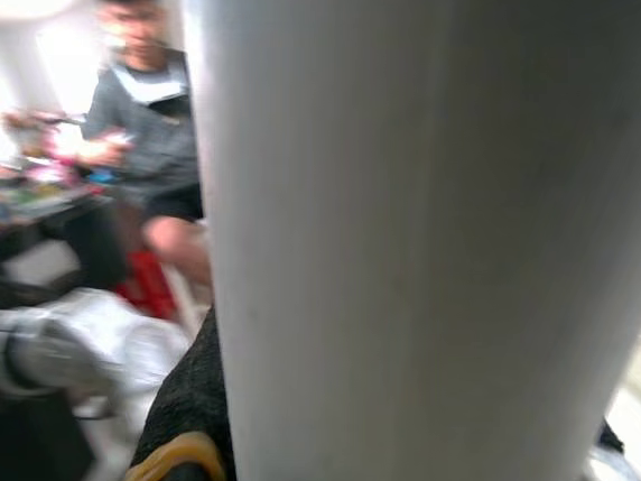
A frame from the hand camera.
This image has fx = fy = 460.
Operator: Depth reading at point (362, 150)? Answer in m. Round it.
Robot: The estimated depth of point (362, 150) from the camera is 0.05 metres.
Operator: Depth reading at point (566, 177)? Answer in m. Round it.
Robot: The estimated depth of point (566, 177) from the camera is 0.05 metres.
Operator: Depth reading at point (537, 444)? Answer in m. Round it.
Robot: The estimated depth of point (537, 444) from the camera is 0.06 metres.
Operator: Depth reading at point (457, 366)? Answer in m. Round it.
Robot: The estimated depth of point (457, 366) from the camera is 0.05 metres.
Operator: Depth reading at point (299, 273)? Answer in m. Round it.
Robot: The estimated depth of point (299, 273) from the camera is 0.05 metres.
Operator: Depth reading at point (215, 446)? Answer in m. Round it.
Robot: The estimated depth of point (215, 446) from the camera is 0.06 metres.
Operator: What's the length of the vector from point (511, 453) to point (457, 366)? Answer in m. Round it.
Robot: The distance from point (511, 453) to point (457, 366) is 0.02 metres.
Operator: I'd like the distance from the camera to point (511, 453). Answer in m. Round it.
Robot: Point (511, 453) sits 0.06 metres from the camera.
